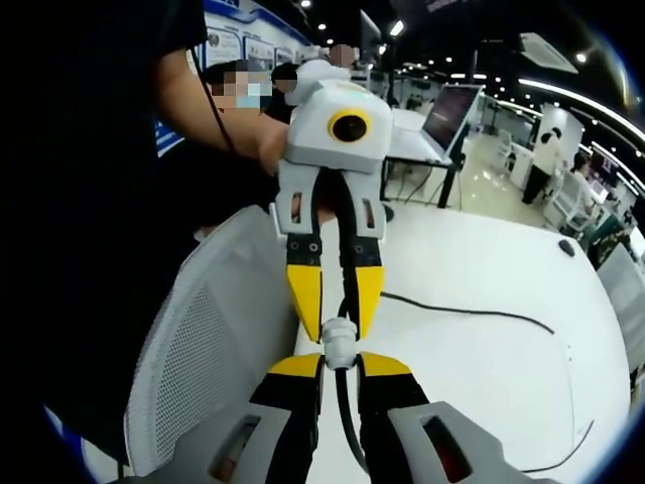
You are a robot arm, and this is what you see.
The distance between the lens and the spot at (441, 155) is 482 mm.
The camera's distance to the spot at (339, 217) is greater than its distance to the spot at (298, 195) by 23 mm.
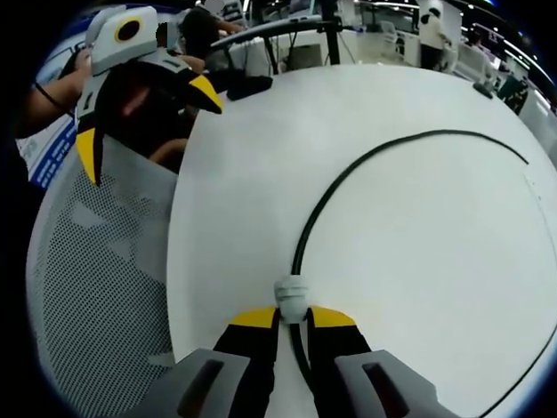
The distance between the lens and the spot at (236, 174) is 212 mm.
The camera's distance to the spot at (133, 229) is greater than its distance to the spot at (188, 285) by 25 mm.
